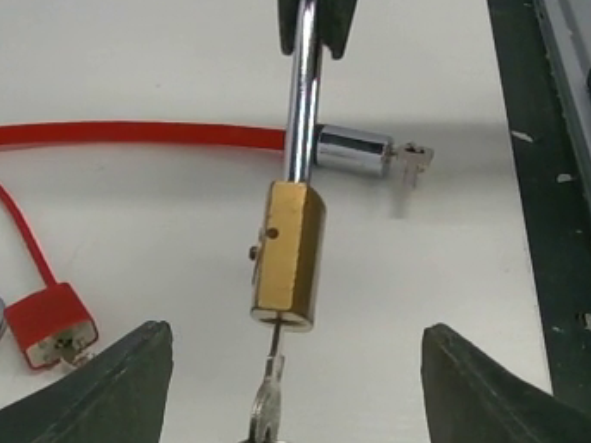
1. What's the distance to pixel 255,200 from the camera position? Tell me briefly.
Roughly 38.1 centimeters.
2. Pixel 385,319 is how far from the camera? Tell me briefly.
Maybe 31.1 centimeters.
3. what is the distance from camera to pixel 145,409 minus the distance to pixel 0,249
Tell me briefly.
Around -24.3 centimeters, I think.
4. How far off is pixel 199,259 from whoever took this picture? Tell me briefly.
About 35.0 centimeters from the camera.
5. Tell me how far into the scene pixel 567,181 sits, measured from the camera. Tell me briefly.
Roughly 40.1 centimeters.
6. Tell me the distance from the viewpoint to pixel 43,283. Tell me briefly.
Approximately 34.5 centimeters.
